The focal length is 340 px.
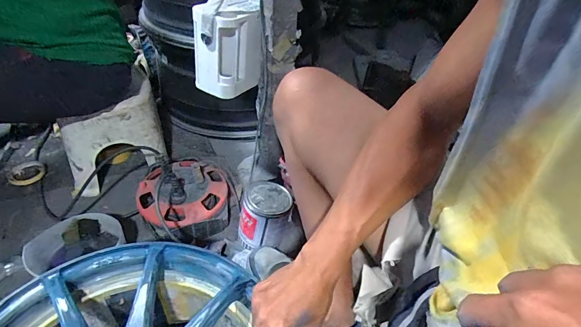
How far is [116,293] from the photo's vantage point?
19.55 inches

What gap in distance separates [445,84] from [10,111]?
0.689 m

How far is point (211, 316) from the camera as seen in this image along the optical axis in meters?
0.431

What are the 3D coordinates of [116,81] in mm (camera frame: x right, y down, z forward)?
(-359, -170, 671)

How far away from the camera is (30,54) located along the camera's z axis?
0.520 m

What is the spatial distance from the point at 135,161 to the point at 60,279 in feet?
1.579

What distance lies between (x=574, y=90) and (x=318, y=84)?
0.289 meters

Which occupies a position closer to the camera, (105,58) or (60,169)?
(105,58)

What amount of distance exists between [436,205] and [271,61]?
42.7 centimetres

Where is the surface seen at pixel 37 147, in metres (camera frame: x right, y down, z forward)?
(-0.687, -0.044, 0.872)

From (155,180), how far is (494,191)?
0.664 meters

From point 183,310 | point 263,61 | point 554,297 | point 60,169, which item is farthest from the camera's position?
point 60,169

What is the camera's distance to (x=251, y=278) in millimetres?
480

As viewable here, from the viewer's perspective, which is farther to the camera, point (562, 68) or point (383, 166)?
point (383, 166)

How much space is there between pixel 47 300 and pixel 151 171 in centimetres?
38.9

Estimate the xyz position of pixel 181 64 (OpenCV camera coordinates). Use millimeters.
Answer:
(-299, -272, 903)

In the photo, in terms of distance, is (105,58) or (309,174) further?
(105,58)

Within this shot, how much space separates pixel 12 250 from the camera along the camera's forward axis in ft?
2.153

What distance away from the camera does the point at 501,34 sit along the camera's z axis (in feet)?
0.764

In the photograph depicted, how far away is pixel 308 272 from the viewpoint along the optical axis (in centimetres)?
39.8

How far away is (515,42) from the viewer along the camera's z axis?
23.2 centimetres

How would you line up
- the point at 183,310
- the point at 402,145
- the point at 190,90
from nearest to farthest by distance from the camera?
the point at 402,145 → the point at 183,310 → the point at 190,90

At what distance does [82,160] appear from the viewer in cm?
74.5
